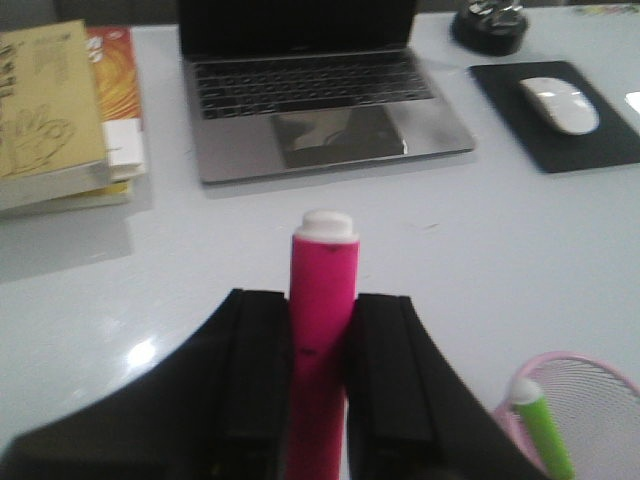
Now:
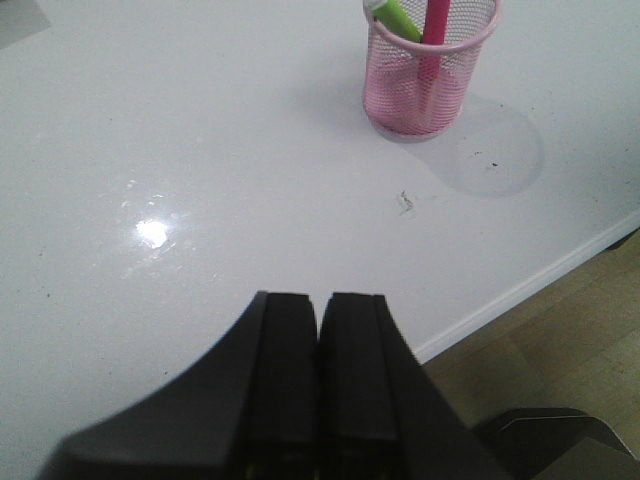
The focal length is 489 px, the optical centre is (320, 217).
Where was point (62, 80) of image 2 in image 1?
[122, 331]
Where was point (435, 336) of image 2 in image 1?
out of view
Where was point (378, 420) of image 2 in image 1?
on the gripper
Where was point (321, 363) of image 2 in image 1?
on the gripper
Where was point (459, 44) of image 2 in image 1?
out of view
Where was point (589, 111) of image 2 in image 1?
out of view
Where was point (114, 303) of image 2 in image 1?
out of view
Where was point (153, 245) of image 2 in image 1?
out of view
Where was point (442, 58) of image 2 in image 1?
out of view
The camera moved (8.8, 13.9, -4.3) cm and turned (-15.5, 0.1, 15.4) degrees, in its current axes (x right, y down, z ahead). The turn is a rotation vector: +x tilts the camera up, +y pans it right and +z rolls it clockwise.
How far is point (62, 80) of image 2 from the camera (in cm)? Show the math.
Same point in image 1: (122, 331)
Lens distortion: small
Without the rotation = (122, 331) rotated by (15.5, -0.1, -15.4) degrees = (147, 245)
Shift in y = 245 - 80 = 165 px
Pixels from centre = 245 - 217 = 28 px
Depth = (focal length * move down - pixels from centre * move ahead) / shift = (489 * 13.9 - 28 * (-4.3)) / 165 = (6797.1 - (-120.4)) / 165 = 6917.5 / 165 = 41.9 cm
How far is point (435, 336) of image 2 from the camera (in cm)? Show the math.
Same point in image 1: out of view, so can't triangulate
Depth by eye ~ 32.0 cm
